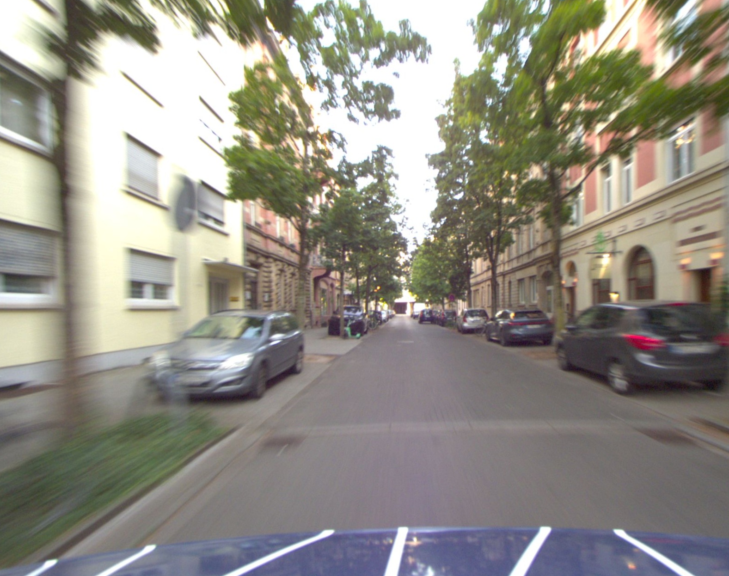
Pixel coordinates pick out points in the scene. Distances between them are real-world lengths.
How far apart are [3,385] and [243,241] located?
1114 centimetres

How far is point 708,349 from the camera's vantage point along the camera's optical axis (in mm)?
5928

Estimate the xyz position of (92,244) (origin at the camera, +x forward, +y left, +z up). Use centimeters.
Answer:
(972, 578, 88)

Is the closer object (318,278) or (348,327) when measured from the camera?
(348,327)

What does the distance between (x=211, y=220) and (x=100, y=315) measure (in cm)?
657

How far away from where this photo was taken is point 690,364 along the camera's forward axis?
5.90 metres

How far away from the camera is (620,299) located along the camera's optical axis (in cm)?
1524

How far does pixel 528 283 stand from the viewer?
2722cm

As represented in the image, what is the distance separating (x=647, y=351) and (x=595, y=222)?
42.2 feet

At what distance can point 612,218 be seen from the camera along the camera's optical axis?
15701 millimetres

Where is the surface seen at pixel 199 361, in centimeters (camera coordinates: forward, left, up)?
(675, 254, -117)

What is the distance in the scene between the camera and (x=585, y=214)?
18463mm

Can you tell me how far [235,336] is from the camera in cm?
956

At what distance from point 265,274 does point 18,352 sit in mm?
13206

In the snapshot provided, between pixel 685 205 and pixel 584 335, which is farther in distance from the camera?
pixel 685 205

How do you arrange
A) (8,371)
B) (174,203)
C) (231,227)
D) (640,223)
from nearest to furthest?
(174,203), (8,371), (640,223), (231,227)

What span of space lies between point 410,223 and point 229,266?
78.6ft

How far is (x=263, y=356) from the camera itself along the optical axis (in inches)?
294

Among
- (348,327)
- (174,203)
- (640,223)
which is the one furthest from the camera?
(348,327)

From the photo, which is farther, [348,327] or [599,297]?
[348,327]

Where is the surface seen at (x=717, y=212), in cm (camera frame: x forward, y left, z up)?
(1044, -932, 197)

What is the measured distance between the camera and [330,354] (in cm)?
1457

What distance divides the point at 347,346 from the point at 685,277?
12514 millimetres
